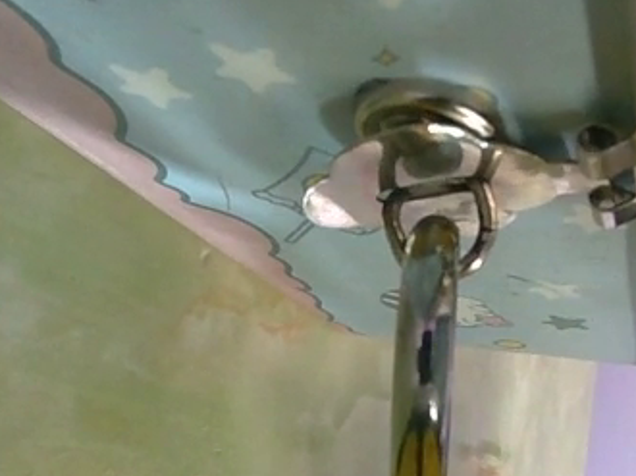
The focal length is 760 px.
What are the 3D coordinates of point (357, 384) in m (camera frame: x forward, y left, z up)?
(0.157, -0.008, -0.030)

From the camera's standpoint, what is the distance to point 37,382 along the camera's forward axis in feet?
0.273

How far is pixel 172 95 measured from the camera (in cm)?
7.1

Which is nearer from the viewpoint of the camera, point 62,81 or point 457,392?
point 62,81

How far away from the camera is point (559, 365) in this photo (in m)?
0.386

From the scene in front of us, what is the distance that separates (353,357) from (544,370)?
0.220 m

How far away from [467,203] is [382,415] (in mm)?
110

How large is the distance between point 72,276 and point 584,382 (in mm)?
462

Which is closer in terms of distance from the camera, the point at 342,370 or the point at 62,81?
the point at 62,81

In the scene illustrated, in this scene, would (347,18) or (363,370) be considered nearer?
(347,18)

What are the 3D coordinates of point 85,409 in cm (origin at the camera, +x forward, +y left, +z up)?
(9.0, 2.6, -2.0)

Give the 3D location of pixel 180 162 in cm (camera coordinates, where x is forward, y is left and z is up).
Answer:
(8.5, 1.5, 0.8)

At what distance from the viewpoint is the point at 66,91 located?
0.075 metres

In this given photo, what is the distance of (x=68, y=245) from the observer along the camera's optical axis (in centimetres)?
8.6

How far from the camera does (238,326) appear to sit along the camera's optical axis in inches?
4.59

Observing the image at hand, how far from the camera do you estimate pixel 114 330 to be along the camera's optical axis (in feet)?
0.306

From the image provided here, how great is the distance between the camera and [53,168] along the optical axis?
84 millimetres

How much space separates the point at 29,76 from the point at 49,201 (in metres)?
0.015

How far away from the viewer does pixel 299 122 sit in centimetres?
7.1

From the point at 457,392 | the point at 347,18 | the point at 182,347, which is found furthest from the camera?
the point at 457,392

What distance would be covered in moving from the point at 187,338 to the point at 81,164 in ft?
0.097

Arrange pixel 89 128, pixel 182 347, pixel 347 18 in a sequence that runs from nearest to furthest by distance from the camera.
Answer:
pixel 347 18, pixel 89 128, pixel 182 347
